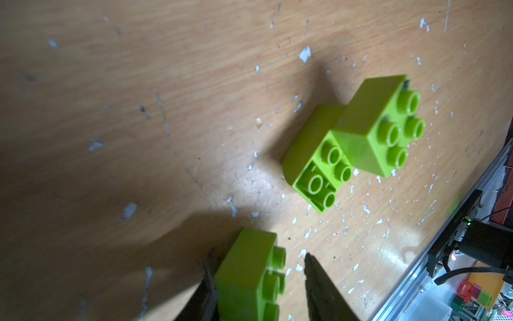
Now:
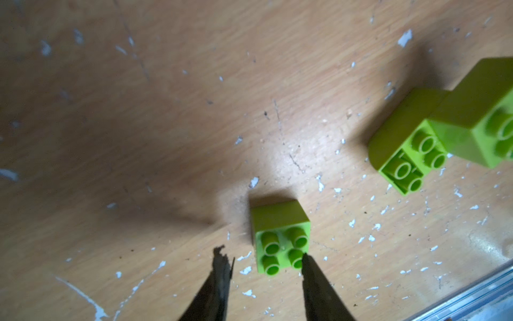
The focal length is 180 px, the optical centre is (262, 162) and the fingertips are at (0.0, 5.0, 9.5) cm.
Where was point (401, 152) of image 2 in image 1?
[312, 164]
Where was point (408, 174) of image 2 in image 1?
[321, 189]
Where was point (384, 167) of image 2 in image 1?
[297, 181]
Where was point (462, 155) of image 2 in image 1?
[364, 168]
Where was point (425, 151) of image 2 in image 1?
[333, 163]
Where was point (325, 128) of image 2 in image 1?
[232, 137]
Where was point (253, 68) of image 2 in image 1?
[117, 41]
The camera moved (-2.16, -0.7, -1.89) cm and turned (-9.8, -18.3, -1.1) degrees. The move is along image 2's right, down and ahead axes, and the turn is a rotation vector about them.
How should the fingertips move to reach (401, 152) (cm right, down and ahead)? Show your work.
In image 1: (312, 164)
Lens distortion: small
With the camera's turn undone = (312, 164) rotated by (9.8, 18.3, 1.1) degrees = (384, 132)
Disparity in y = 132 − 152 = -20 px
Pixels from centre = 132 − 162 = -30 px
Depth = (focal length × move down − pixels from centre × move ahead) / disparity = (180 × (-0.7) − (-30) × (-1.89)) / (-20) = (-126 − 56.7) / (-20) = -182.7 / (-20) = 9.1 cm
Right of the camera = (x − centre x) × depth / focal length = (401 − 262) × 9.1 / 180 = 7.0 cm
Down from the camera = (y − centre y) × depth / focal length = (152 − 162) × 9.1 / 180 = -0.5 cm
From the fingertips = (right, down, depth) − fingertips = (7.0, -0.5, 9.1) − (0.0, 5.0, 9.5) = (7.0, -5.5, -0.4) cm
Between the fingers? no
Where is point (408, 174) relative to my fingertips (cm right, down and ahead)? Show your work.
In image 1: (321, 189)
Lens distortion: small
With the camera's turn undone = (321, 189) rotated by (9.8, 18.3, 1.1) degrees = (393, 162)
Disparity in x = 393 − 408 = -15 px
Pixels from centre = 393 − 262 = 131 px
Depth = (focal length × move right − pixels from centre × move ahead) / disparity = (180 × (-2.16) − 131 × (-1.89)) / (-15) = (-388.8 − (-247.59)) / (-15) = -141.21 / (-15) = 9.4 cm
Right of the camera = (x − centre x) × depth / focal length = (408 − 262) × 9.4 / 180 = 7.6 cm
Down from the camera = (y − centre y) × depth / focal length = (174 − 162) × 9.4 / 180 = 0.6 cm
From the fingertips = (right, down, depth) − fingertips = (7.6, 0.6, 9.4) − (0.0, 5.0, 9.5) = (7.6, -4.4, -0.1) cm
Between the fingers? no
